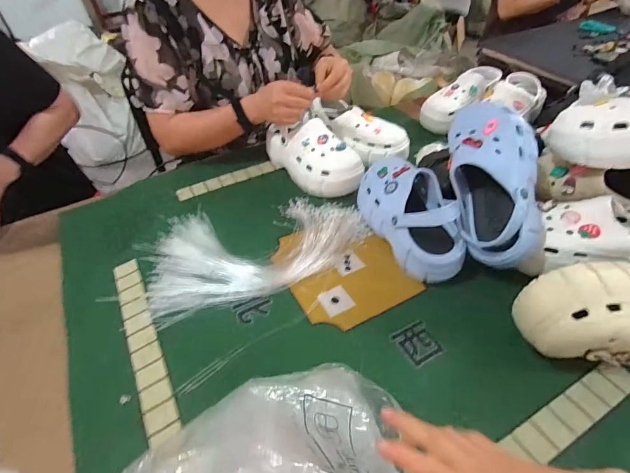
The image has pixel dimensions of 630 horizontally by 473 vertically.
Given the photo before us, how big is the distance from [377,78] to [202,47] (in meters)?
0.642

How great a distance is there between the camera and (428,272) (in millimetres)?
563

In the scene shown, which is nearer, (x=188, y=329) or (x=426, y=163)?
(x=188, y=329)

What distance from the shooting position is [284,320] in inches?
21.21

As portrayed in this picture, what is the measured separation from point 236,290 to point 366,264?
22.1cm

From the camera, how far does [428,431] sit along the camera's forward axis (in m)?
0.301

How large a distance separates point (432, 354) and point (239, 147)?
0.693m

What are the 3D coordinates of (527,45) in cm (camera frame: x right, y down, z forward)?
(70.2, -62.9, 120.6)

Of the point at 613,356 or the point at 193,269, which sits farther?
the point at 193,269

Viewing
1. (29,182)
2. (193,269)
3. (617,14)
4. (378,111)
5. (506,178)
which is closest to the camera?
(506,178)

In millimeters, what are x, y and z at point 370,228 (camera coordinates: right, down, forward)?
(102, -15, 678)

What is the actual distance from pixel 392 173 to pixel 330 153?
146 mm

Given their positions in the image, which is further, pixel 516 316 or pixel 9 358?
pixel 9 358

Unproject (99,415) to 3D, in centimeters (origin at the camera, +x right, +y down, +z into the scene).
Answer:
(-27.0, 22.4, 45.4)

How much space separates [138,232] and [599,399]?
76.5 cm

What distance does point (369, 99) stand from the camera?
1.226m

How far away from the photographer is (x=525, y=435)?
0.417m

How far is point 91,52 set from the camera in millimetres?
1970

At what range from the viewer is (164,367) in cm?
50.0

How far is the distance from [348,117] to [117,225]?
51.9 centimetres

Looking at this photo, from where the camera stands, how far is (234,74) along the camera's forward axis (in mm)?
830

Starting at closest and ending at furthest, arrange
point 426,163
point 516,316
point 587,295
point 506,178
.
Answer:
1. point 587,295
2. point 516,316
3. point 506,178
4. point 426,163

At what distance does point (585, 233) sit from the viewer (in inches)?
21.15
